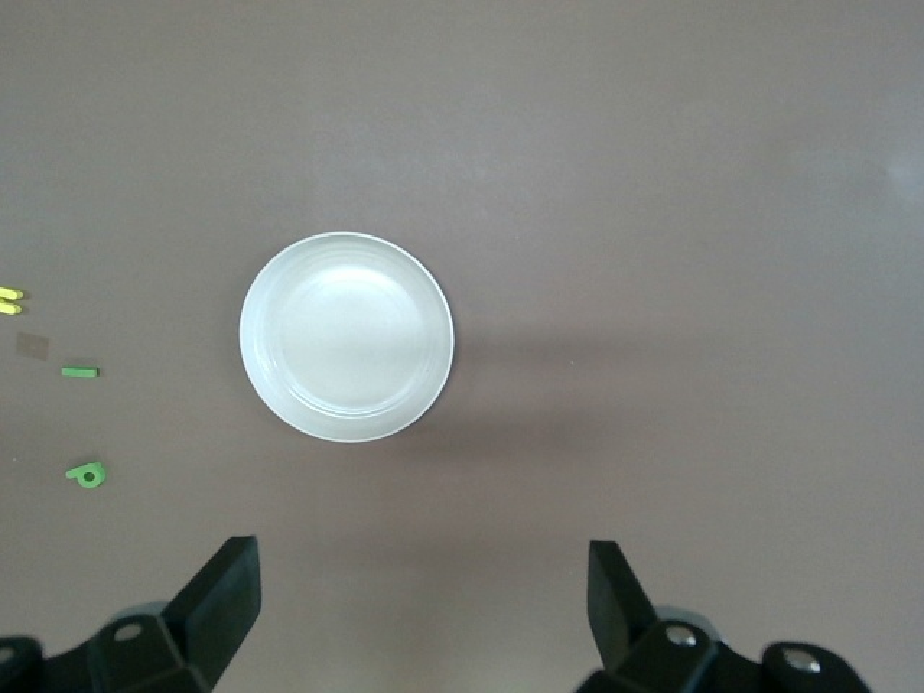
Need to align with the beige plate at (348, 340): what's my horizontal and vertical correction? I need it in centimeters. 9.8 left and 2.4 up
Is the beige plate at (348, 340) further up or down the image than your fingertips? Up
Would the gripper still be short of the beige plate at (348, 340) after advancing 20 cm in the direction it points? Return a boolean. True
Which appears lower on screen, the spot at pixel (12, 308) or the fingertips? The fingertips
